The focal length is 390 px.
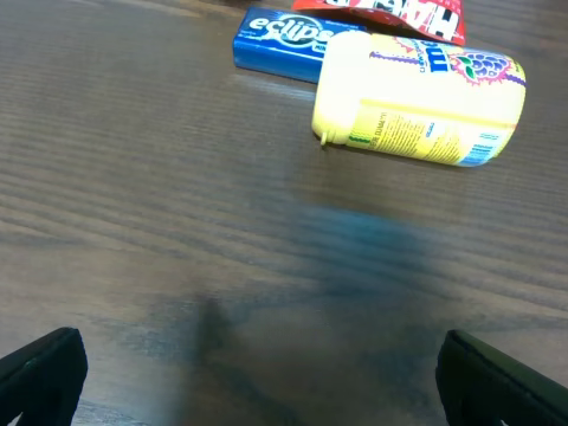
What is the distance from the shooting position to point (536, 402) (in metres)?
0.065

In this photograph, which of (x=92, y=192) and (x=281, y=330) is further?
(x=92, y=192)

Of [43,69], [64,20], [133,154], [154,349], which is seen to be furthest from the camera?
[64,20]

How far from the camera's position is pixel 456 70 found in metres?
0.178

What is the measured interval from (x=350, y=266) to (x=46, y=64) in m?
0.231

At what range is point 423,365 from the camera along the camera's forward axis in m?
0.171

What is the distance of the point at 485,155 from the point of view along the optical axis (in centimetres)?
19.5

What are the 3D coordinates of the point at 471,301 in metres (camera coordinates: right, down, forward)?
(0.088, 0.042, 0.186)

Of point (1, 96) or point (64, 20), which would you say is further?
point (64, 20)

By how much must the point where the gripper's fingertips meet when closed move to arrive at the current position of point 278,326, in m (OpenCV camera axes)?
(0.004, 0.018, 0.080)

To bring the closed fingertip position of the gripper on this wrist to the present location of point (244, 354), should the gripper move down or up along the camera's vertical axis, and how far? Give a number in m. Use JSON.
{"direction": "down", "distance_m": 0.028}

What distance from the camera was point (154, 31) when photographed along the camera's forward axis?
0.260 metres

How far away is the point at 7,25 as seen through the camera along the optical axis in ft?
0.839

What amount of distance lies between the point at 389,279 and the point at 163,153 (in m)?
0.138

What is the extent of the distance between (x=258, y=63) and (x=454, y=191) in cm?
13.7

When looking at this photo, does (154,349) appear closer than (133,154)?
Yes

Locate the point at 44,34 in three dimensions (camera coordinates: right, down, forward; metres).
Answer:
(-0.166, -0.123, 0.253)

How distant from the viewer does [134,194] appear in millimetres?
201

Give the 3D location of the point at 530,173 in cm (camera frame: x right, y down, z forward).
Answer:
(13.8, -2.2, 22.3)

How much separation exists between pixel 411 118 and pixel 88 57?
0.681 ft

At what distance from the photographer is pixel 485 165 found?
0.735ft

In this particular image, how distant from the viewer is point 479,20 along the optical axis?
0.932ft

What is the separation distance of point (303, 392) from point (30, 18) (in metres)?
0.302

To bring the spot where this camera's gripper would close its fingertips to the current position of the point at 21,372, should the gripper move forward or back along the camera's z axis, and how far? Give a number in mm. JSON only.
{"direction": "back", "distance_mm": 26}

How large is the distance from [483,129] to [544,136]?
0.083 m

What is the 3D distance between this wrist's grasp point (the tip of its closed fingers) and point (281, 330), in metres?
0.082

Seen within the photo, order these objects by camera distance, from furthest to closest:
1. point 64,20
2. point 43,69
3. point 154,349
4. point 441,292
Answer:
point 64,20 → point 43,69 → point 441,292 → point 154,349
